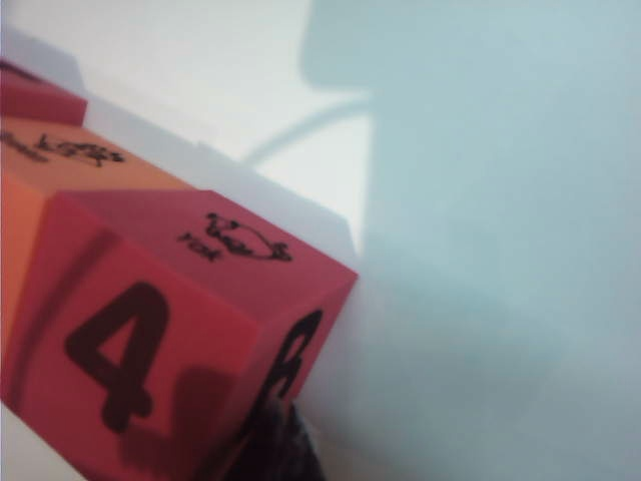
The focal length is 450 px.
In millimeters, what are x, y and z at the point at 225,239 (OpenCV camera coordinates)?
(-23, 0, 103)

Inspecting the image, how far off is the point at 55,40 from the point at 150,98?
44mm

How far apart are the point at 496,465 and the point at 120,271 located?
100 mm

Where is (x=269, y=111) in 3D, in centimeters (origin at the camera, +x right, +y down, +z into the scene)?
(-1.6, -3.5, 12.6)

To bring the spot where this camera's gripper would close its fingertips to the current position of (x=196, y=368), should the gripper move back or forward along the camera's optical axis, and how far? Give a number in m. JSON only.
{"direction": "back", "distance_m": 0.017}

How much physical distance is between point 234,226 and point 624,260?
89 mm

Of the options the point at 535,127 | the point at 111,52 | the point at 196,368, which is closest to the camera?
the point at 196,368

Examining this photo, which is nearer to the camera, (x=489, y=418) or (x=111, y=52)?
(x=489, y=418)

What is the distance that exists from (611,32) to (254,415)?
108mm

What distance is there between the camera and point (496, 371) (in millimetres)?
112

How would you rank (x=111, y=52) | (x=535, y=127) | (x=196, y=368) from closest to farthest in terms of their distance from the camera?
(x=196, y=368)
(x=535, y=127)
(x=111, y=52)

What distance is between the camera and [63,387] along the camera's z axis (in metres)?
0.091

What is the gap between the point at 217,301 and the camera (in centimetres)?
7.7

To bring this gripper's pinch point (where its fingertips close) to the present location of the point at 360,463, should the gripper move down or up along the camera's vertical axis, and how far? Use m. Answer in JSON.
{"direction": "down", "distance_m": 0.026}

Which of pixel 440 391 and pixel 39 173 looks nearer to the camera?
pixel 39 173

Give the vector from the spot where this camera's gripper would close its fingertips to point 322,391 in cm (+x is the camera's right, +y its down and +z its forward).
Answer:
(0.8, 0.6, 3.4)

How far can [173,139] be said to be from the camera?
0.138 metres

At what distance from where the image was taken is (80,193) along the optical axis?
0.092 meters

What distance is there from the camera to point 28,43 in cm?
15.5

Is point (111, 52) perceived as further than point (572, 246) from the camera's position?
Yes

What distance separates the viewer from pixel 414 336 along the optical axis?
0.118 metres

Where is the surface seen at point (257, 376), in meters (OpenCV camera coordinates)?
(-0.013, 0.025, 0.084)

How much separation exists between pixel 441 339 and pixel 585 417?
0.036m

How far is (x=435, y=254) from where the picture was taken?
11.4cm

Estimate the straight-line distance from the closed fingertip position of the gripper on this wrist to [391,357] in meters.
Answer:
0.037

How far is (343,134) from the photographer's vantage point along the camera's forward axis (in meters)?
0.119
